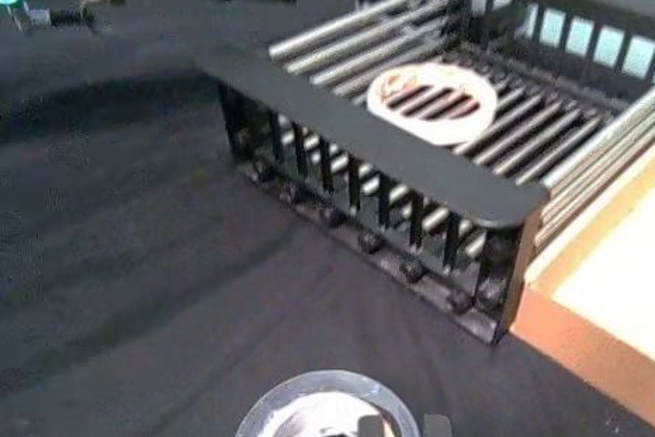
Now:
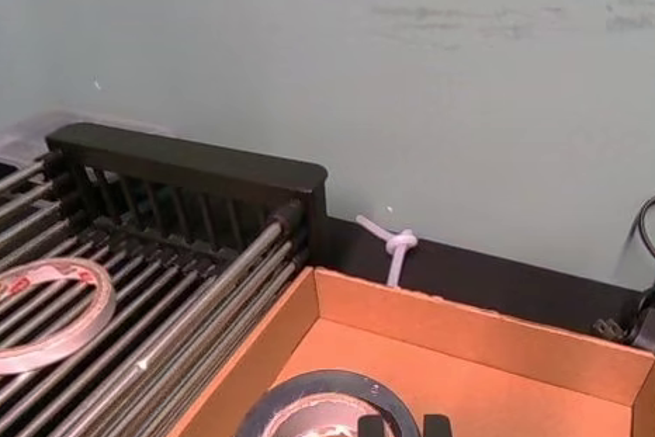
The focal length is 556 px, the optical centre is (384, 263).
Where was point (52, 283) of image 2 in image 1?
[431, 87]
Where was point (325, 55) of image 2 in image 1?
out of view
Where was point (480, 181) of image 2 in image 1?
out of view
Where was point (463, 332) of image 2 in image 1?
out of view
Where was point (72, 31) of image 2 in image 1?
out of view
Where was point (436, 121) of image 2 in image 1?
out of view
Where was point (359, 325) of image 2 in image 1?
out of view
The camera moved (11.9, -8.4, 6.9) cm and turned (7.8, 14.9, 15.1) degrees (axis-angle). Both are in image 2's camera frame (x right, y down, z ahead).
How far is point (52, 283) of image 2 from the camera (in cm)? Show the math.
Same point in image 1: (431, 87)
Lens distortion: small
Corrected for the turn = (431, 87) rotated by (-7.8, -14.9, -15.1) degrees = (250, 177)
Shift in x = 250 − 52 = 198 px
Pixels from centre = 250 − 384 = -134 px
Depth = (focal length × move right − pixels from centre × move ahead) / shift = (556 × 11.9 − (-134) × 6.9) / 198 = (6616.4 − (-924.6)) / 198 = 7541 / 198 = 38.1 cm
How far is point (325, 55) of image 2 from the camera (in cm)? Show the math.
Same point in image 1: out of view, so can't triangulate
Depth ≈ 38.0 cm
